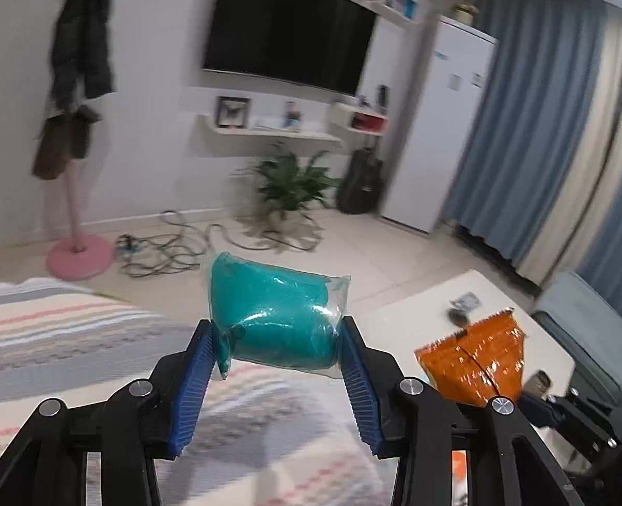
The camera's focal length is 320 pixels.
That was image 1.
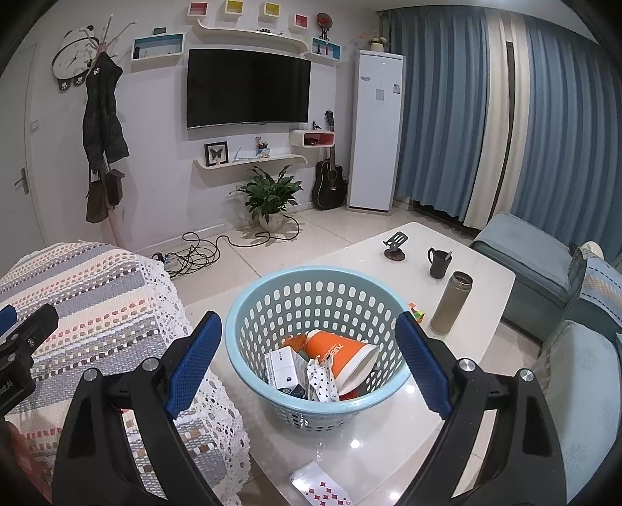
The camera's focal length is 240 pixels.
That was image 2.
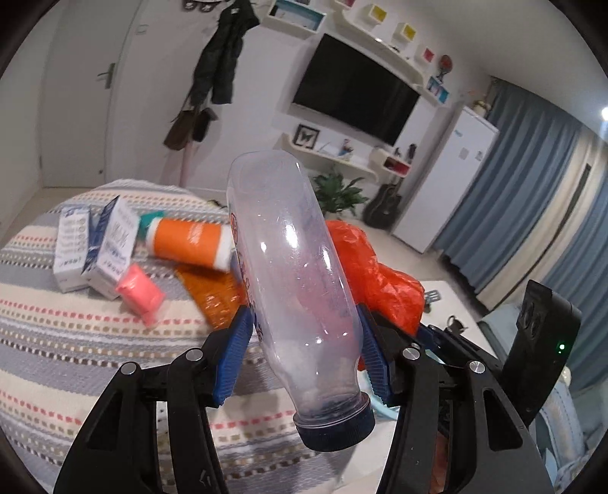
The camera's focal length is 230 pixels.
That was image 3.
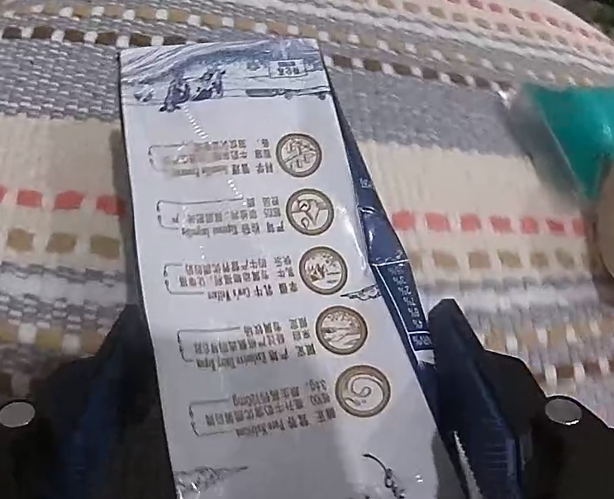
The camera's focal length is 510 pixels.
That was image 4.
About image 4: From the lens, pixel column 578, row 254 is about 0.6 ft away.
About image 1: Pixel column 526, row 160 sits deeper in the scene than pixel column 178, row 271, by 1.7 ft.
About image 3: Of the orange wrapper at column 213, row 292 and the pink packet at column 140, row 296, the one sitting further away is the orange wrapper.
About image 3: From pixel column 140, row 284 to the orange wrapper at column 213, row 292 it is 0.3 ft.
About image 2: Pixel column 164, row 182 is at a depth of 4.8 ft.
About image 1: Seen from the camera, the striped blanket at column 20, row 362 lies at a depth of 0.6 ft.
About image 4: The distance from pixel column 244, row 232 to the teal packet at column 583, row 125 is 0.5 ft.
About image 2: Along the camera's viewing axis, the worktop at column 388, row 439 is 1.1 ft out.
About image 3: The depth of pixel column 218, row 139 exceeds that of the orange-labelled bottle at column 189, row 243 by 4.0 ft.
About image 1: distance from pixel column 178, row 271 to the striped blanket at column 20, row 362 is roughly 4.2 ft
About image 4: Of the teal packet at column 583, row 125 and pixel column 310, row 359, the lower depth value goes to pixel column 310, row 359.
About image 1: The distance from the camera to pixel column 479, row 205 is 7.8 ft.
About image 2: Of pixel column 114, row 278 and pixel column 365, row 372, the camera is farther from pixel column 365, row 372.
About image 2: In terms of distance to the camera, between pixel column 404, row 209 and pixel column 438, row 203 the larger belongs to pixel column 404, row 209.
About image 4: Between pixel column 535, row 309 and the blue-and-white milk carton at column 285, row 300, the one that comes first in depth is the blue-and-white milk carton at column 285, row 300.
